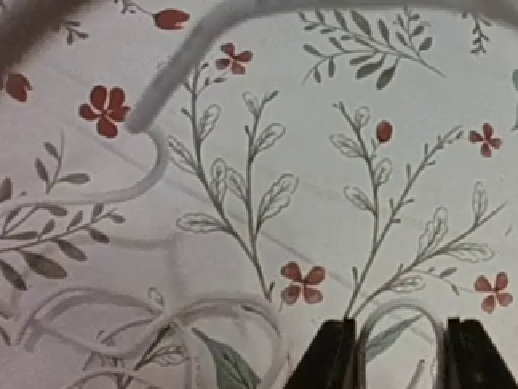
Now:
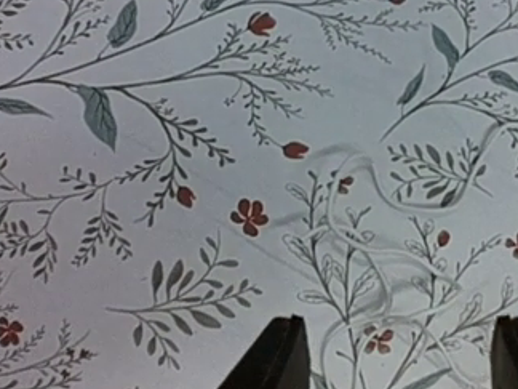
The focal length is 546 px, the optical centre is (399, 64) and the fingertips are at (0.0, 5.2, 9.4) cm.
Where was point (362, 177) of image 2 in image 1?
[264, 51]
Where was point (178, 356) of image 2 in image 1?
[8, 324]
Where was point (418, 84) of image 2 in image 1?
out of view
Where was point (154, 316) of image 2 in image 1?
out of view
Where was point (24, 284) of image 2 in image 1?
out of view
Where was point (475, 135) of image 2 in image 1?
[414, 1]
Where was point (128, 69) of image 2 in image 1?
out of view
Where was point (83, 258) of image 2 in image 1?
out of view
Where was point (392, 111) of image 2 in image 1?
out of view
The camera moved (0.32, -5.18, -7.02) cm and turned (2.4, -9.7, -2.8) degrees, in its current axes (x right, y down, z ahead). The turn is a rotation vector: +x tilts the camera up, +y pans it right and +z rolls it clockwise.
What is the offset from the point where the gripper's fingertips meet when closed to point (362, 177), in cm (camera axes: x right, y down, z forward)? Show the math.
Match in image 1: (264, 51)
Lens distortion: small
With the camera's turn undone = (264, 51) rotated by (-2.4, 9.7, 2.8) degrees = (359, 70)
Disparity in y = 70 - 177 = -107 px
Pixels from centre = 70 - 64 = 6 px
Depth = (focal length * move down - pixels from centre * move ahead) / disparity = (546 * (-5.18) - 6 * (-7.02)) / (-107) = (-2828.28 - (-42.12)) / (-107) = -2786.16 / (-107) = 26.0 cm
Right of the camera = (x - centre x) * depth / focal length = (362 - 399) * 26.0 / 546 = -1.8 cm
Down from the camera = (y - centre y) * depth / focal length = (177 - 64) * 26.0 / 546 = 5.4 cm
Offset = (right, down, depth) - fingertips = (-1.8, 5.4, 26.0) - (0.0, 5.2, 9.4) = (-1.8, 0.2, 16.6) cm
Would closing now pinch that exact spot? no
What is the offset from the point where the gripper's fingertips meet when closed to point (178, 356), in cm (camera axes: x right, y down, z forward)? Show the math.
Match in image 1: (8, 324)
Lens distortion: too large to triangulate
Estimated depth: about 19.4 cm
Right of the camera: about -9.3 cm
Down from the camera: about 12.2 cm
Offset = (right, down, depth) - fingertips = (-9.3, 12.2, 19.4) - (0.0, 5.2, 9.4) = (-9.3, 7.0, 10.0) cm
Would closing now pinch that exact spot? no
